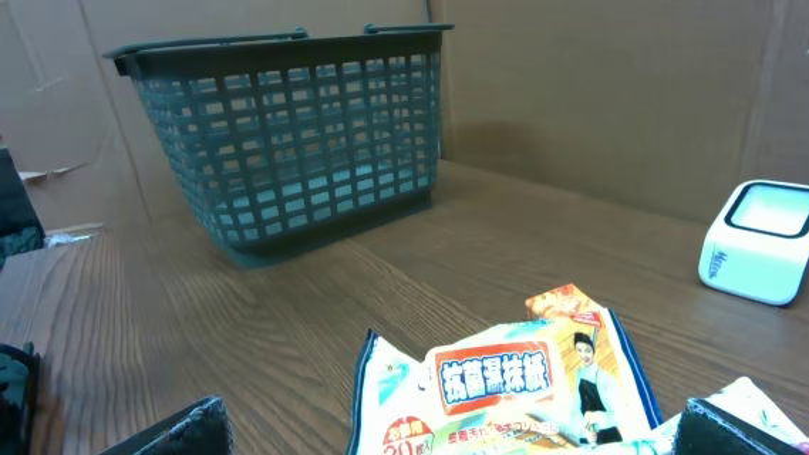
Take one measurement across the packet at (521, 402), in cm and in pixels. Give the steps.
True size ≈ 19.9 cm
Endpoints: (352, 424), (637, 388)
Size in pixels = √((637 - 352)² + (424 - 388)²) = 287 px
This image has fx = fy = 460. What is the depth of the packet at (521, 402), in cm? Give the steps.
Depth = focal length · true size / size in pixels = 460 · 19.9 / 287 = 31.9 cm
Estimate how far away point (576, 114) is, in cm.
76.7
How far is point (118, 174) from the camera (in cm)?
80.2
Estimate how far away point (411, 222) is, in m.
0.728
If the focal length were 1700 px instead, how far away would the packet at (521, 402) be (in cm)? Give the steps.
Depth = focal length · true size / size in pixels = 1700 · 19.9 / 287 = 117.9 cm
